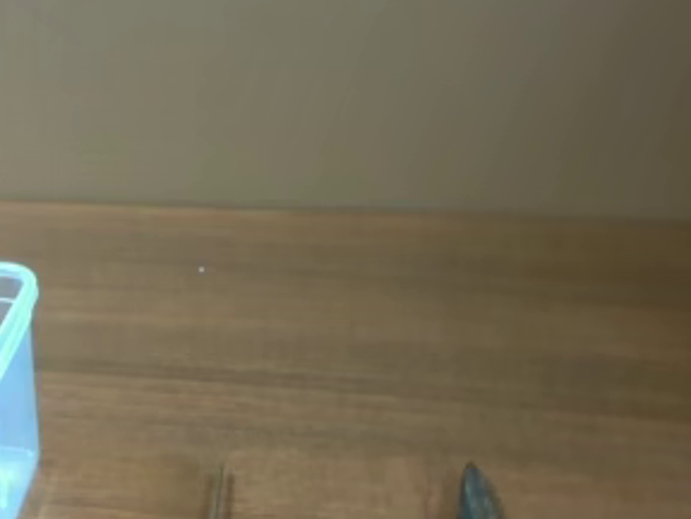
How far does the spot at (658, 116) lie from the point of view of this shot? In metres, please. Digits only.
0.631
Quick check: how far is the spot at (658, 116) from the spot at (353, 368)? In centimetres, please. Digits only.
33.7
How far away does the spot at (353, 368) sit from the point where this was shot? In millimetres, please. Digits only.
446
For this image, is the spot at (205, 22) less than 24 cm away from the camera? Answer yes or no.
no
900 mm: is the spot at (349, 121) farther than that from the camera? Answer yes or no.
no
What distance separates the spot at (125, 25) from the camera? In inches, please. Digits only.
22.5
